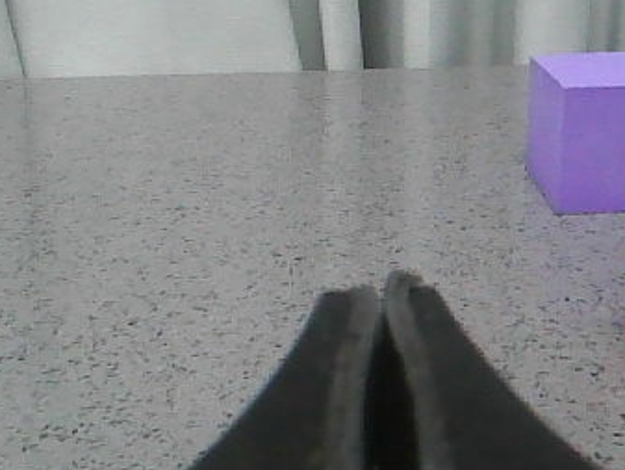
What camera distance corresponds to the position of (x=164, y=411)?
0.948 ft

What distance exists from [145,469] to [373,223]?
17.3cm

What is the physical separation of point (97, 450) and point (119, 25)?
0.44 metres

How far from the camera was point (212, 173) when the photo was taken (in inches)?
18.66

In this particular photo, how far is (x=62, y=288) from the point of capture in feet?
1.20

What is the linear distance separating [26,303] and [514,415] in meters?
0.30

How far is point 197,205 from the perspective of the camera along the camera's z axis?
1.430 feet

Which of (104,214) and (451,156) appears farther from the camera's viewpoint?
(451,156)

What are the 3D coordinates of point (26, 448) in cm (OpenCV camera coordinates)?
(-8.1, 6.0, 27.7)

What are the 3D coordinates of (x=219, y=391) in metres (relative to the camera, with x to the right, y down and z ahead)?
(-0.029, 0.048, 0.296)

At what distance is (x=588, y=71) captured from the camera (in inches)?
15.91

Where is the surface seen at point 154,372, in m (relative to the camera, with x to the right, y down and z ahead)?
(-0.051, 0.044, 0.308)

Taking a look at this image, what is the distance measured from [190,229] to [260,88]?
232 millimetres

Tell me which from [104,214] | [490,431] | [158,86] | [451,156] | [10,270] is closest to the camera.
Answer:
[490,431]

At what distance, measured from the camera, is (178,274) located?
373 mm

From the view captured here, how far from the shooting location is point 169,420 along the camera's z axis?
0.931 ft

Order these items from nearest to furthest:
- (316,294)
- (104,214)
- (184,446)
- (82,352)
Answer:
(184,446)
(82,352)
(316,294)
(104,214)

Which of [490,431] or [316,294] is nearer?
[490,431]

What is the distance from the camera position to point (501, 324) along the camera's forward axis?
1.061 ft

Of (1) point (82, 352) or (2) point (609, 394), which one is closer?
(2) point (609, 394)

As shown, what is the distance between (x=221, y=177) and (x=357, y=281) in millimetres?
135

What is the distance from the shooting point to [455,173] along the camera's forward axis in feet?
1.50
